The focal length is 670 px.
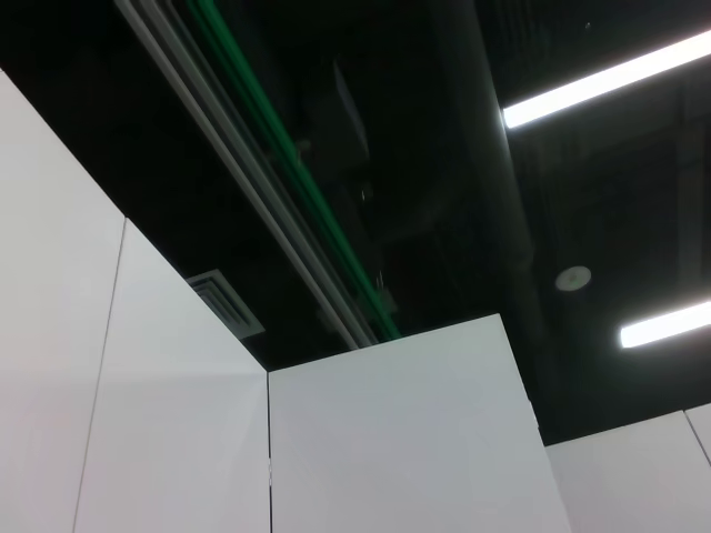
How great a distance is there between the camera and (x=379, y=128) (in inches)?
106.37

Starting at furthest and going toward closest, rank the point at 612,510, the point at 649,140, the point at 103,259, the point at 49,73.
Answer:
1. the point at 649,140
2. the point at 49,73
3. the point at 612,510
4. the point at 103,259

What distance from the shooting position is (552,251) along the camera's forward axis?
3.405m

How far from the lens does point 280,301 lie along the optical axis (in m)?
3.269

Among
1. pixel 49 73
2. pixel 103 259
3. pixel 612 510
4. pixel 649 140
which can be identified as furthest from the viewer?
pixel 649 140

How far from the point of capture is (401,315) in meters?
3.646

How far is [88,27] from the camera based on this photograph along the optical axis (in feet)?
7.118

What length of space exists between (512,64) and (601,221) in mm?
1056

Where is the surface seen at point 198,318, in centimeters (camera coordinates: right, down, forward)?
(-20.9, 6.8, 94.5)

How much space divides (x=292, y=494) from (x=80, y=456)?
0.373 meters

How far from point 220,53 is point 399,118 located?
745 millimetres

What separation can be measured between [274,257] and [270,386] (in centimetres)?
197.7

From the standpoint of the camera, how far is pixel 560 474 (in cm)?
153.1

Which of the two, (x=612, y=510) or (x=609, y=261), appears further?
(x=609, y=261)

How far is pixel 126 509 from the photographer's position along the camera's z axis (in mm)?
626

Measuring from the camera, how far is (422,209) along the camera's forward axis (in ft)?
10.055

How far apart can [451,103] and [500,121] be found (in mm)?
239

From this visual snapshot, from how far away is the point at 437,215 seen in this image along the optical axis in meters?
3.107

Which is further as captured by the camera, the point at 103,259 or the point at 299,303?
the point at 299,303

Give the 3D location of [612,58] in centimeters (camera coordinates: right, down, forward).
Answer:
(102.4, -82.0, 264.8)

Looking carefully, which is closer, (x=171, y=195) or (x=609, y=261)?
(x=171, y=195)

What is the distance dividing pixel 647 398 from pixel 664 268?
3.691 ft

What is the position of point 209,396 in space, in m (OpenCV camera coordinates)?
(-0.180, 0.166, 0.880)
